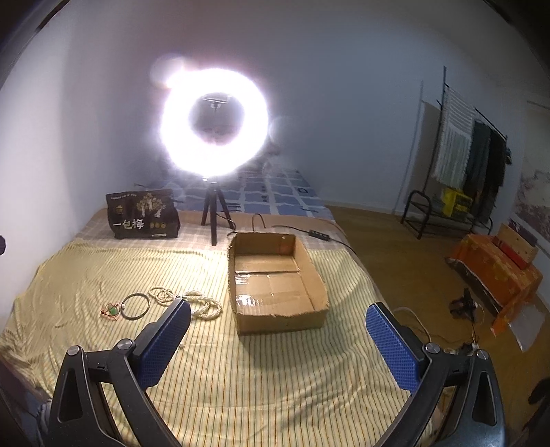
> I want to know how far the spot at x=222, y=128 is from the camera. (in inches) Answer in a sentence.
The range from the camera to the spot at x=222, y=128 is 19.1 inches.
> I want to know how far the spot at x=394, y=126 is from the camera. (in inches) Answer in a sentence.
The range from the camera to the spot at x=394, y=126 is 63.1 inches.
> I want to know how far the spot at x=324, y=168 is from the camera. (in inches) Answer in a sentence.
The range from the camera to the spot at x=324, y=168 is 71.6 inches.
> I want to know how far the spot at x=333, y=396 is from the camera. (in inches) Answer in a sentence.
The range from the camera to the spot at x=333, y=396 is 10.0 inches.
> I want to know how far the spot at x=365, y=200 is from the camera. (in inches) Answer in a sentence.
The range from the camera to the spot at x=365, y=200 is 78.8 inches.
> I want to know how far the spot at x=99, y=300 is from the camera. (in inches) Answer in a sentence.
The range from the camera to the spot at x=99, y=300 is 13.0 inches.
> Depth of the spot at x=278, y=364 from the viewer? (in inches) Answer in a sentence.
The camera sees the spot at x=278, y=364 at a depth of 11.8 inches.
